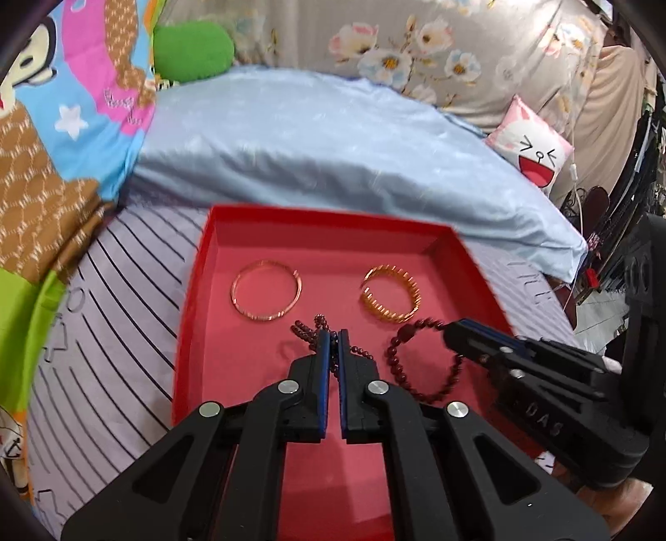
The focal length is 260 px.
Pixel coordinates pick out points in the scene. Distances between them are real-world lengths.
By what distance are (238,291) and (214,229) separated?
0.06 meters

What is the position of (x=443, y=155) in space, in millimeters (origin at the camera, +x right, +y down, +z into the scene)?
(244, -256, 489)

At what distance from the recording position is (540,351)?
0.12 meters

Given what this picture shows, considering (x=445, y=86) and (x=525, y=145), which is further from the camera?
(x=445, y=86)

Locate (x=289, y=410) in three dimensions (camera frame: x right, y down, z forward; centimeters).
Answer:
(-1.3, 4.4, 7.0)

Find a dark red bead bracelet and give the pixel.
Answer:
(421, 362)

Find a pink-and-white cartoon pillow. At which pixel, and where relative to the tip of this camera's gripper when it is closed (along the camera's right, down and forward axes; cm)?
[531,146], offset (82.3, -55.1, 60.0)

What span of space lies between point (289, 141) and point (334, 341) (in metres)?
0.31

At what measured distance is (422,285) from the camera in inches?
9.85

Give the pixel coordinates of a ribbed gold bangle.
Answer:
(390, 298)

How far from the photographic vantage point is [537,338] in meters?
0.24

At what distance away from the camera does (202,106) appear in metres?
0.38

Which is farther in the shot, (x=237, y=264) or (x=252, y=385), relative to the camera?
(x=237, y=264)

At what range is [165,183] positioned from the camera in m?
0.29

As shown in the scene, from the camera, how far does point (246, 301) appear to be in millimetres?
194

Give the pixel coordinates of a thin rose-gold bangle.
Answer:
[267,294]

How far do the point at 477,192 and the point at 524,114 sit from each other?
0.85 metres

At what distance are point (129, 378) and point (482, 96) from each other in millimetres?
1372

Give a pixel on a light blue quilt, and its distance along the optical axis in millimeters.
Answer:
(333, 137), 375 millimeters

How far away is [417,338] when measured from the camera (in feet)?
0.68

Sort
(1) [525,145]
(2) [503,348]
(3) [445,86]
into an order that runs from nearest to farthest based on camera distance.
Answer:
(2) [503,348] < (1) [525,145] < (3) [445,86]

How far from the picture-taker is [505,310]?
0.26 m

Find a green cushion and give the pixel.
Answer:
[190, 50]
